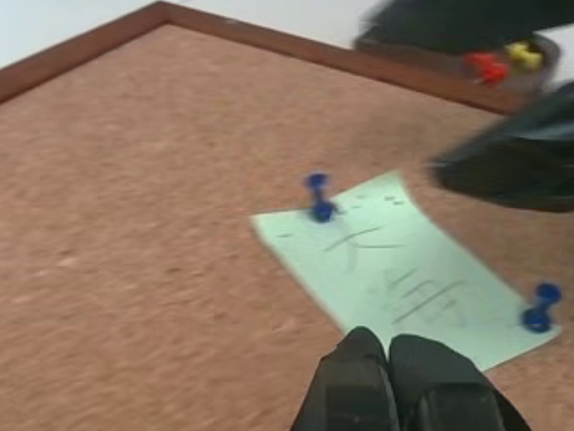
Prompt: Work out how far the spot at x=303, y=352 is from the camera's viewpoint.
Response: Along the camera's viewing axis, the spot at x=303, y=352 is 163 millimetres out.

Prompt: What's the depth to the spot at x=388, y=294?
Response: The z-distance from the camera to the spot at x=388, y=294 is 181 millimetres.

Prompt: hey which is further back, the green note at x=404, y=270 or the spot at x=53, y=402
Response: Between the green note at x=404, y=270 and the spot at x=53, y=402, the more distant from the lens is the green note at x=404, y=270.

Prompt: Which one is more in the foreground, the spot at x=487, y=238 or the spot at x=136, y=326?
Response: Comparing the spot at x=487, y=238 with the spot at x=136, y=326, the nearer to the camera is the spot at x=136, y=326.

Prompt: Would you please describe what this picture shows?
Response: A pale green note with dark marks on it is held to a brown-framed corkboard by blue pushpins, with dark gripper parts in the foreground and a container of red and yellow items near the top right.

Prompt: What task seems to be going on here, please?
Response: Pinning or unpinning a note on a corkboard.

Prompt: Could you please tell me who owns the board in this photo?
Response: I can't tell from the photo.

